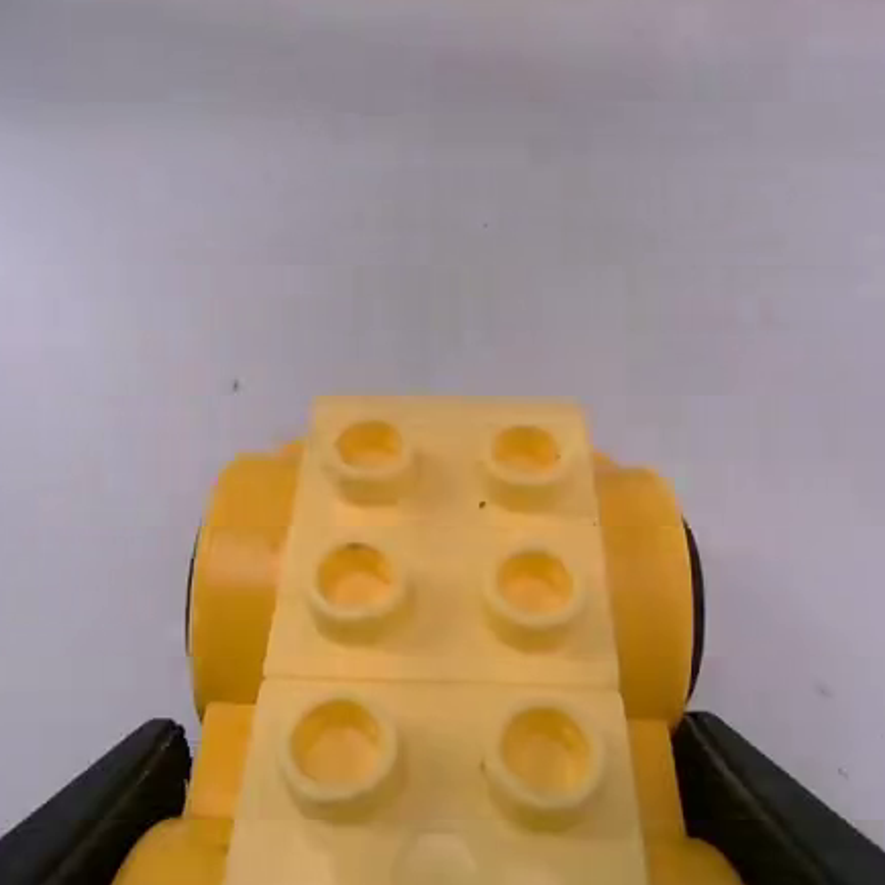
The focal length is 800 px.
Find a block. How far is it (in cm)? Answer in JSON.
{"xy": [423, 816], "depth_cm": 6.0}
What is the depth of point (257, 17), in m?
0.255
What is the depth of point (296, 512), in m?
0.078
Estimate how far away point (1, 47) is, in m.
0.239
